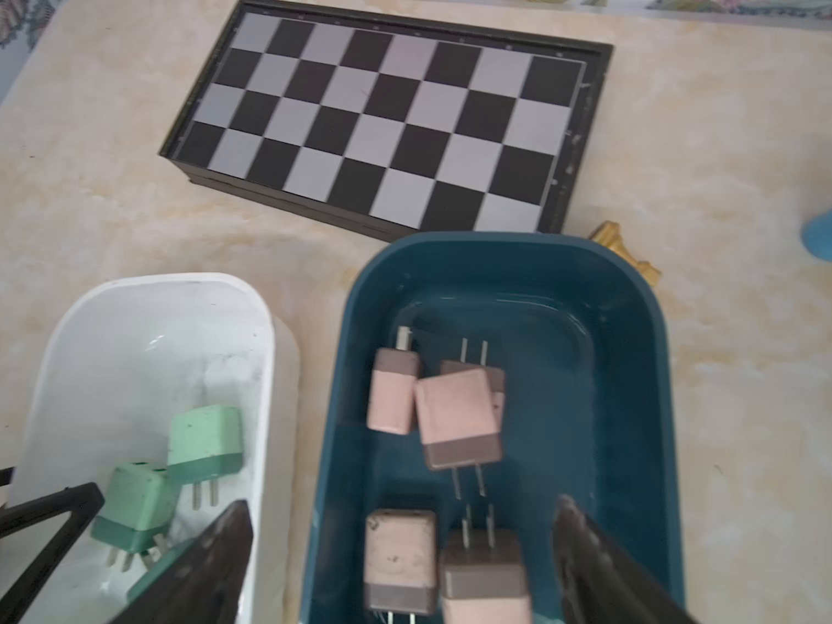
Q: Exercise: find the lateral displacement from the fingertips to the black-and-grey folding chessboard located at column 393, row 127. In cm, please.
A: Left 1.2 centimetres.
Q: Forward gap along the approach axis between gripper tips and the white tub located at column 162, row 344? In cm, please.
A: 19.5 centimetres.
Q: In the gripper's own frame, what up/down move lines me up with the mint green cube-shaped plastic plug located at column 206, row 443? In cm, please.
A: Down 9.5 centimetres.
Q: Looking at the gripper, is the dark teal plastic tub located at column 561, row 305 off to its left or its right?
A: Right.
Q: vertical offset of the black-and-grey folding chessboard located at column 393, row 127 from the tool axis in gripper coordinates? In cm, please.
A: Up 8.7 centimetres.
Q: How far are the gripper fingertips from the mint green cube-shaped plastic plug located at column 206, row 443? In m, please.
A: 0.213 metres.
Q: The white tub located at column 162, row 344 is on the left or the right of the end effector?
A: Left.
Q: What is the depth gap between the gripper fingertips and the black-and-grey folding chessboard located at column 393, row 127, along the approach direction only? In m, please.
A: 0.254 metres.
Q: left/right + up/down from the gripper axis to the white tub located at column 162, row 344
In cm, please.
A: Left 19.8 centimetres, then down 6.0 centimetres.
